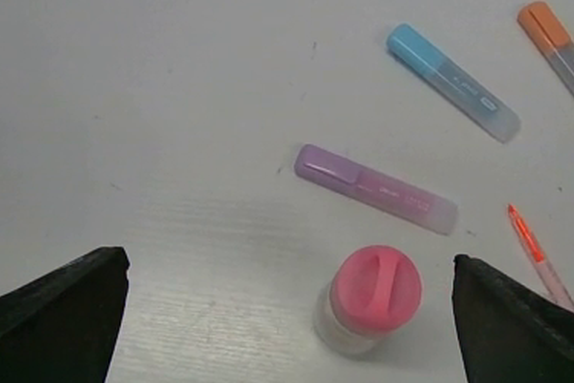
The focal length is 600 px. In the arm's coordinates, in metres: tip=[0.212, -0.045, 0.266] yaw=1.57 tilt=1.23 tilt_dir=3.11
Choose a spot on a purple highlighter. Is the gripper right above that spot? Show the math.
Purple highlighter: pixel (319, 166)
Going straight down, the gripper lands at: (274, 358)
Gap right in the picture ≈ 0.028 m
Gap up in the picture ≈ 0.129 m
Picture right, in the arm's axes = (cos(yaw), sin(yaw)) = (cos(1.57), sin(1.57)) = (0.001, 1.000)
Picture up, in the arm's axes = (-sin(yaw), cos(yaw)) = (-1.000, 0.001)
Move = gap right * picture right + gap up * picture up = 0.028 * (0.001, 1.000) + 0.129 * (-1.000, 0.001) = (-0.129, 0.028) m
New position = tip + move = (0.212, -0.045) + (-0.129, 0.028) = (0.083, -0.017) m
Length of the move = sqrt((-0.129)^2 + 0.028^2) = 0.132 m
Lined up (within 0.02 m)? 0.132 >= 0.02, so no
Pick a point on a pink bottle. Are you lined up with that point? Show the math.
Pink bottle: pixel (374, 293)
Going straight down, the gripper lands at: (274, 358)
Gap right in the picture ≈ 0.044 m
Gap up in the picture ≈ 0.019 m
Picture right, in the arm's axes = (cos(yaw), sin(yaw)) = (cos(1.57), sin(1.57)) = (0.001, 1.000)
Picture up, in the arm's axes = (-sin(yaw), cos(yaw)) = (-1.000, 0.001)
Move = gap right * picture right + gap up * picture up = 0.044 * (0.001, 1.000) + 0.019 * (-1.000, 0.001) = (-0.019, 0.044) m
New position = tip + move = (0.212, -0.045) + (-0.019, 0.044) = (0.193, -0.001) m
Length of the move = sqrt((-0.019)^2 + 0.044^2) = 0.048 m
Lined up (within 0.02 m)? 0.048 >= 0.02, so no
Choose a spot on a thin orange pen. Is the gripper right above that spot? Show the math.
Thin orange pen: pixel (547, 273)
Going straight down, the gripper lands at: (274, 358)
Gap right in the picture ≈ 0.187 m
Gap up in the picture ≈ 0.058 m
Picture right, in the arm's axes = (cos(yaw), sin(yaw)) = (cos(1.57), sin(1.57)) = (0.001, 1.000)
Picture up, in the arm's axes = (-sin(yaw), cos(yaw)) = (-1.000, 0.001)
Move = gap right * picture right + gap up * picture up = 0.187 * (0.001, 1.000) + 0.058 * (-1.000, 0.001) = (-0.058, 0.187) m
New position = tip + move = (0.212, -0.045) + (-0.058, 0.187) = (0.154, 0.142) m
Length of the move = sqrt((-0.058)^2 + 0.187^2) = 0.196 m
Lined up (within 0.02 m)? 0.196 >= 0.02, so no
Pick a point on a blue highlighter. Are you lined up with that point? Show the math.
Blue highlighter: pixel (421, 55)
Going straight down, the gripper lands at: (274, 358)
Gap right in the picture ≈ 0.105 m
Gap up in the picture ≈ 0.219 m
Picture right, in the arm's axes = (cos(yaw), sin(yaw)) = (cos(1.57), sin(1.57)) = (0.001, 1.000)
Picture up, in the arm's axes = (-sin(yaw), cos(yaw)) = (-1.000, 0.001)
Move = gap right * picture right + gap up * picture up = 0.105 * (0.001, 1.000) + 0.219 * (-1.000, 0.001) = (-0.219, 0.105) m
New position = tip + move = (0.212, -0.045) + (-0.219, 0.105) = (-0.007, 0.060) m
Length of the move = sqrt((-0.219)^2 + 0.105^2) = 0.243 m
Lined up (within 0.02 m)? 0.243 >= 0.02, so no
